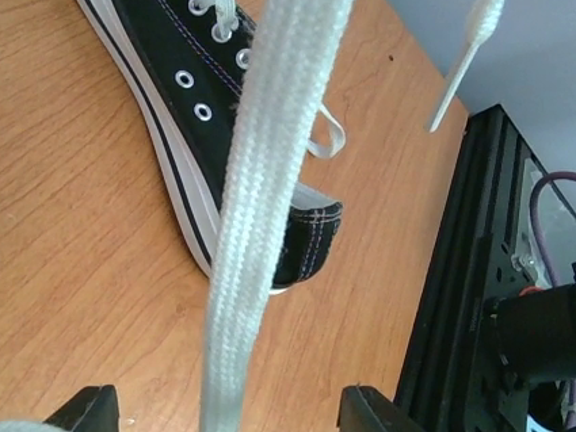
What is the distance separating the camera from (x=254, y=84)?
0.070 m

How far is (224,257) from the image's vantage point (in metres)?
0.080

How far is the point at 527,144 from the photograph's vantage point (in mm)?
645

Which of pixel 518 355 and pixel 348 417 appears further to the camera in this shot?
pixel 518 355

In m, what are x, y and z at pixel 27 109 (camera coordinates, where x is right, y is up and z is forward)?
(-0.110, 0.045, 0.214)

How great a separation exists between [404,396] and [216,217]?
0.581ft

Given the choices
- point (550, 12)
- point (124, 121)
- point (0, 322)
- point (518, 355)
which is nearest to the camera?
point (0, 322)

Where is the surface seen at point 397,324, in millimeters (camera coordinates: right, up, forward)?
(69, -69, 344)

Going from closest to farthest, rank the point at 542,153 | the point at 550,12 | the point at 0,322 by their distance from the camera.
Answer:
the point at 0,322, the point at 550,12, the point at 542,153

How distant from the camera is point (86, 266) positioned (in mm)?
207

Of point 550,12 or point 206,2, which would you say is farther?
point 550,12

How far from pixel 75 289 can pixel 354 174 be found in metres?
0.222

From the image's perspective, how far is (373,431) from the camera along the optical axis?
0.082 m

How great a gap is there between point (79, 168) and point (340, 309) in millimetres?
167

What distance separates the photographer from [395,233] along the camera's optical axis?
381 mm

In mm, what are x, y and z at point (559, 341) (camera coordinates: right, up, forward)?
(172, -81, 356)

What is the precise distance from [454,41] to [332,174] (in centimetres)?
32.6

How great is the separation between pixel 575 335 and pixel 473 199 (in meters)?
0.171

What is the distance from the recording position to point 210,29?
25.1 cm

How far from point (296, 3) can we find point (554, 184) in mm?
676

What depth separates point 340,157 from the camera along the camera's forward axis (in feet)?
1.210

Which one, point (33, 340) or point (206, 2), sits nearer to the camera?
point (33, 340)

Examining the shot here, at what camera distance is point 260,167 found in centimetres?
7.3
